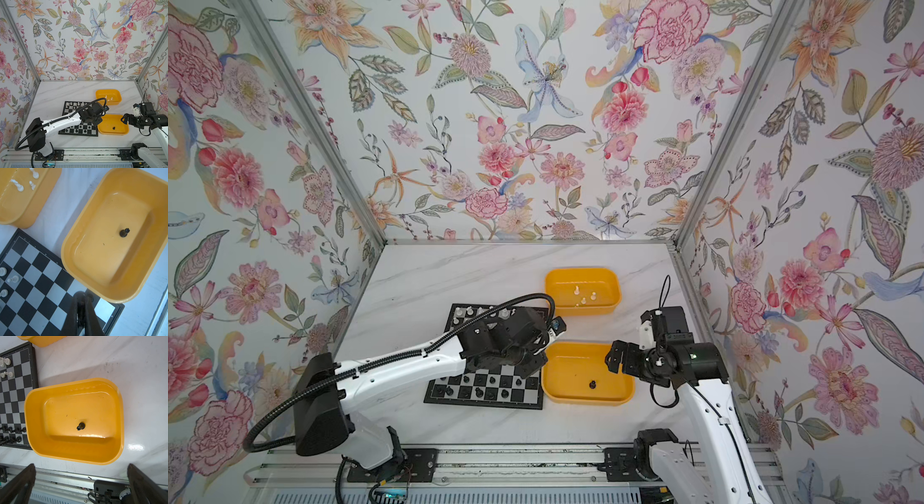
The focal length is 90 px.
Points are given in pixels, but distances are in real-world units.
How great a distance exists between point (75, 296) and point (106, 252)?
0.162 meters

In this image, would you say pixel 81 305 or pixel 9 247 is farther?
pixel 9 247

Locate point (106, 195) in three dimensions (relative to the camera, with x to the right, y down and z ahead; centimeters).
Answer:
(5.8, -13.9, 24.7)

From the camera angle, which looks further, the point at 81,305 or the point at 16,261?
the point at 16,261

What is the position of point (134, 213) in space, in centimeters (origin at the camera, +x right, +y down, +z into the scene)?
(13.1, -9.4, 24.6)

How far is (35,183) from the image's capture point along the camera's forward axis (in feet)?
0.895

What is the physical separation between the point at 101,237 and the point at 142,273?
117 millimetres

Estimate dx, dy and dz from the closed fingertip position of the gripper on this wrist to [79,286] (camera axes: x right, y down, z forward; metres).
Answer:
(-0.006, 0.026, 0.125)

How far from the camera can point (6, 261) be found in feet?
0.782

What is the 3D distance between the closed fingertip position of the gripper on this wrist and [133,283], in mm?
135

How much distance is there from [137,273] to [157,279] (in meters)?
0.079

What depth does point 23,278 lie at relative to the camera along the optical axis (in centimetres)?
23.1

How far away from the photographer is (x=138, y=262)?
21.2 centimetres

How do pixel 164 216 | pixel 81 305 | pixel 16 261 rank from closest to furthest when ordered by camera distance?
pixel 81 305, pixel 164 216, pixel 16 261

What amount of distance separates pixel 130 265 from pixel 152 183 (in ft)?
0.550

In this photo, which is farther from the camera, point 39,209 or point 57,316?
point 39,209

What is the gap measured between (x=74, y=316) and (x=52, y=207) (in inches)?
10.61

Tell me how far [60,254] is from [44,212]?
0.126m

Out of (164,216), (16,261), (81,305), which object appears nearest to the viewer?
(81,305)

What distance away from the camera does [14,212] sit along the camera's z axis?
27.0cm

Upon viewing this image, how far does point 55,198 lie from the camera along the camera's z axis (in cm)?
27.0

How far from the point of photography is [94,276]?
0.773ft

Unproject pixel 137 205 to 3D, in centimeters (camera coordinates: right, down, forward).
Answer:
(14.1, -11.3, 24.8)

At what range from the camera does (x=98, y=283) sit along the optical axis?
0.229 metres

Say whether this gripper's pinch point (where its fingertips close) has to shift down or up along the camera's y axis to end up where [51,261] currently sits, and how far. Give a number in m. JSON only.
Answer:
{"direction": "up", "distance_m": 0.027}

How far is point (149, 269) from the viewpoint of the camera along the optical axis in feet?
0.560

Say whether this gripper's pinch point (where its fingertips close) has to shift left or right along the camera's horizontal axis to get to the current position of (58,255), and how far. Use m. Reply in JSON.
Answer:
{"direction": "left", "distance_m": 0.065}
